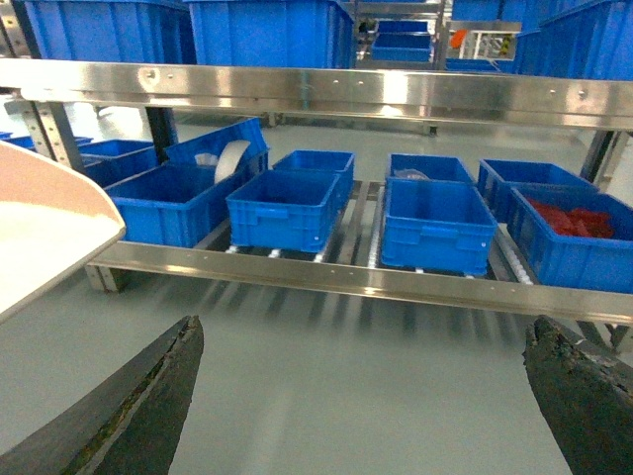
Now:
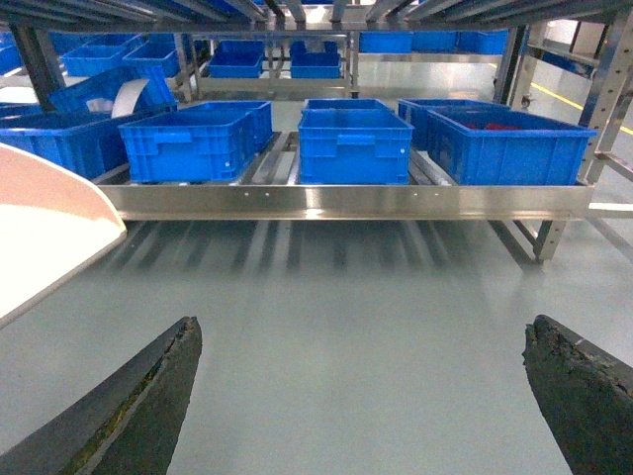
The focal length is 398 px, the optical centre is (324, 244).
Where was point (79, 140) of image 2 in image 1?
[194, 209]
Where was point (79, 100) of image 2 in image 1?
[189, 154]
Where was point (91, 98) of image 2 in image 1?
[199, 152]
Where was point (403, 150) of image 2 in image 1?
[484, 244]
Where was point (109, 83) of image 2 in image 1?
[216, 141]
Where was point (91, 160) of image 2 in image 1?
[201, 225]
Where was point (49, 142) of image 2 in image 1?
[172, 213]
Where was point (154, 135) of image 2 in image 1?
[256, 209]
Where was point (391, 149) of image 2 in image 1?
[472, 243]
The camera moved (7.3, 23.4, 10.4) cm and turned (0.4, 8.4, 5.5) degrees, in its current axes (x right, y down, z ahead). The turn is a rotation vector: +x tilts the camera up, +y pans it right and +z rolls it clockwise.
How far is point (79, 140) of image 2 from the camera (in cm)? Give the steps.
In image 1: (194, 209)
Lens distortion: small
With the camera's turn undone = (194, 209) rotated by (-0.4, -8.4, -5.5) degrees = (123, 226)
Disparity in y = 226 - 140 = 86 px
Pixels from centre = 226 - 244 = -18 px
Depth = (focal length * move down - pixels from centre * move ahead) / disparity = (398 * 23.4 - (-18) * 10.4) / 86 = (9313.2 - (-187.2)) / 86 = 9500.4 / 86 = 110.5 cm
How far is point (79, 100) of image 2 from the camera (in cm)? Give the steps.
In image 1: (189, 154)
Lens distortion: small
With the camera's turn undone = (189, 154) rotated by (-0.4, -8.4, -5.5) degrees = (112, 168)
Disparity in y = 168 - 100 = 68 px
Pixels from centre = 168 - 244 = -76 px
Depth = (focal length * move down - pixels from centre * move ahead) / disparity = (398 * 23.4 - (-76) * 10.4) / 68 = (9313.2 - (-790.4)) / 68 = 10103.6 / 68 = 148.6 cm
